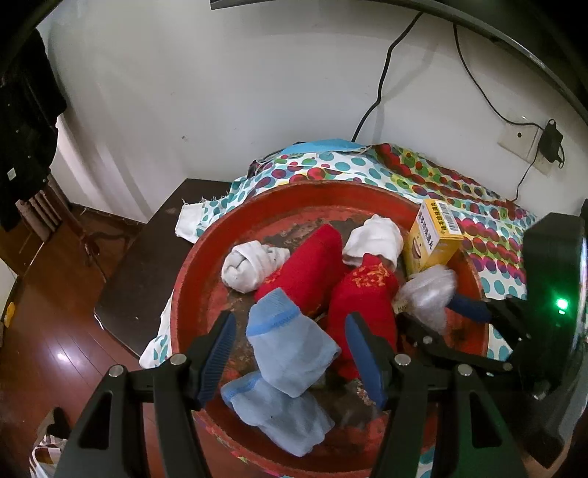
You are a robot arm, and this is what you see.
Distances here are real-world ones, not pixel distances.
Q: How far off is the point at (x=346, y=127) from the point at (x=128, y=220)? Use a full sentence.
A: The point at (x=346, y=127) lies at a distance from the point at (x=128, y=220) of about 51.5 inches.
Q: How far does the point at (x=211, y=70) lie from the point of view of this shot? Use a full sentence.
A: In camera coordinates, the point at (x=211, y=70) has a depth of 13.5 inches.
Q: What is the Euclidean distance between the point at (x=423, y=129) and the point at (x=318, y=374)? Use a full sentence.
A: The straight-line distance between the point at (x=423, y=129) and the point at (x=318, y=374) is 16.9 inches.
Q: So how far is the point at (x=394, y=86) from the point at (x=211, y=70)? Use a full sentence.
A: The direct distance between the point at (x=394, y=86) and the point at (x=211, y=70) works out to 14.5 inches.
Q: whether the point at (x=128, y=220) is farther from the viewer than the point at (x=394, y=86)
Write 1 for yes and 0 for no.
A: 1
